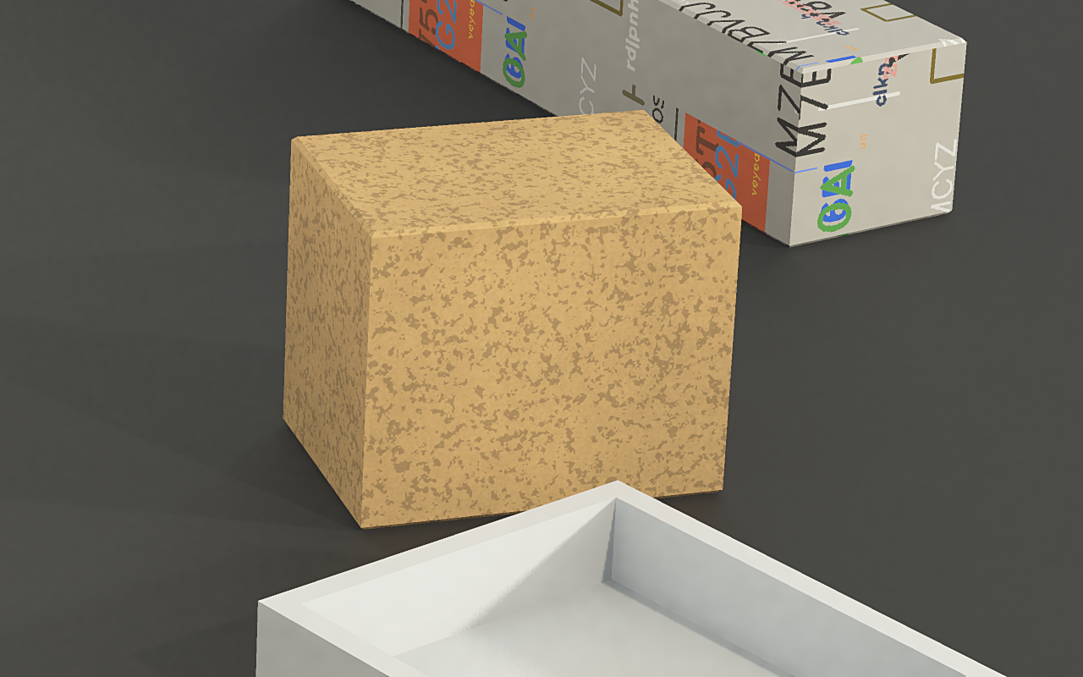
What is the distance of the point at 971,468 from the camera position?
33.99 inches

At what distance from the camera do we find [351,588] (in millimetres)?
766

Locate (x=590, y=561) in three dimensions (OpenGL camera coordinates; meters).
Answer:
(0.008, -0.037, -0.802)

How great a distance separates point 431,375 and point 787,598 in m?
0.082

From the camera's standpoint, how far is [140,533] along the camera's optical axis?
2.697ft

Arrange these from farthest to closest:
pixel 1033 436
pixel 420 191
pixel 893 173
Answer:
pixel 893 173, pixel 1033 436, pixel 420 191

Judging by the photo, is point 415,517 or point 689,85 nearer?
point 415,517

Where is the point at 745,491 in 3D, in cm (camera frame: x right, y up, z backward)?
(3.6, -2.7, -85.0)

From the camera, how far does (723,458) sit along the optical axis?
84.5 cm

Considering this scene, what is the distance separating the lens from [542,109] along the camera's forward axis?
1.023 metres

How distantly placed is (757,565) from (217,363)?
0.150 metres

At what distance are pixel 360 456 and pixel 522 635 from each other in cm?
5.4

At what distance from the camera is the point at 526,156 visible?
33.13 inches

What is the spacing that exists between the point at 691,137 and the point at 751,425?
0.382 feet

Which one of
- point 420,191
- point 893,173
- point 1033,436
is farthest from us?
point 893,173

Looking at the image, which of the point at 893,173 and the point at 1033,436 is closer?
the point at 1033,436

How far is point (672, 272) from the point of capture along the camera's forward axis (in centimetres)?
82.7

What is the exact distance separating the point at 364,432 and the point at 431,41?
24.9cm

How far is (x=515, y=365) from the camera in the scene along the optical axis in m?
0.824

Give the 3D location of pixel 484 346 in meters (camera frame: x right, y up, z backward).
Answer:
(-0.010, -0.001, -0.820)

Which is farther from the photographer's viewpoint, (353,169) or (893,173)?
(893,173)

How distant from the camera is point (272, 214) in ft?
3.151
